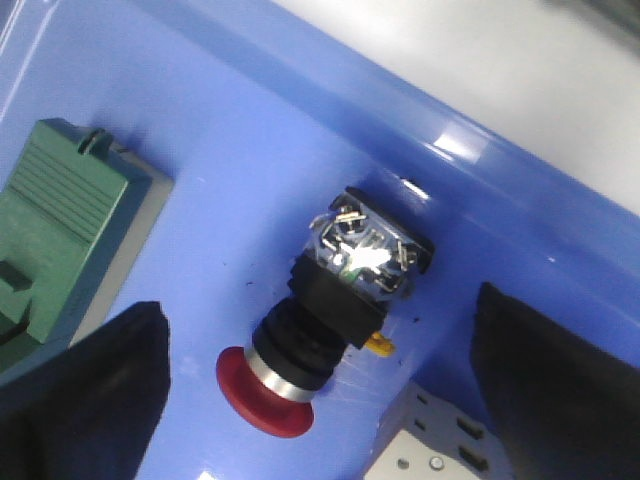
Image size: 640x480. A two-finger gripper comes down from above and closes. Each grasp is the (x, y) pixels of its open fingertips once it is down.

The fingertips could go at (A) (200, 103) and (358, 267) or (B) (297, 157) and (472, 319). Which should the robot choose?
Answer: B

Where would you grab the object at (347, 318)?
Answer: [[263, 275], [367, 375]]

